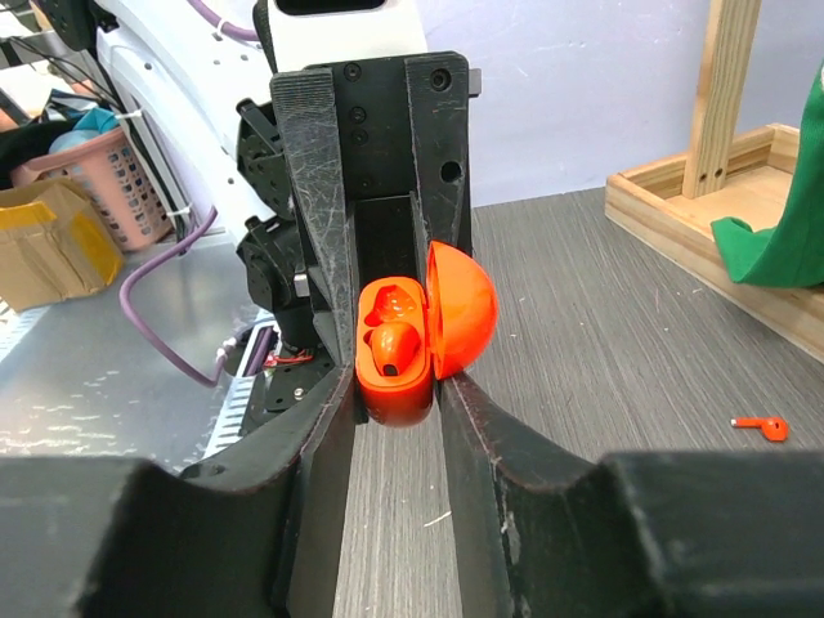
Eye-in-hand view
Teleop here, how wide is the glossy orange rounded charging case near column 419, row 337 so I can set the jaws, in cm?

4.6

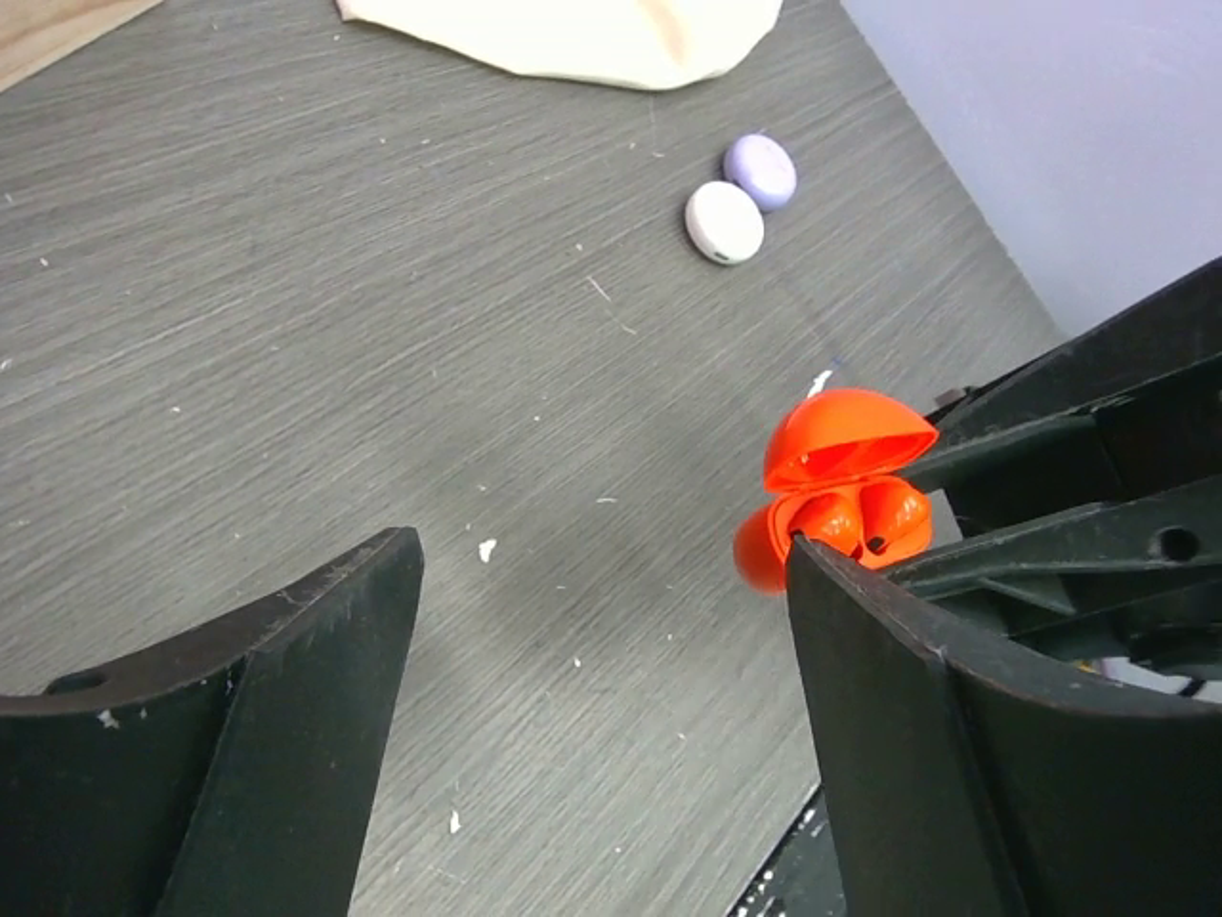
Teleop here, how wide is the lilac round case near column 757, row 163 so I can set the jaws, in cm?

4.8

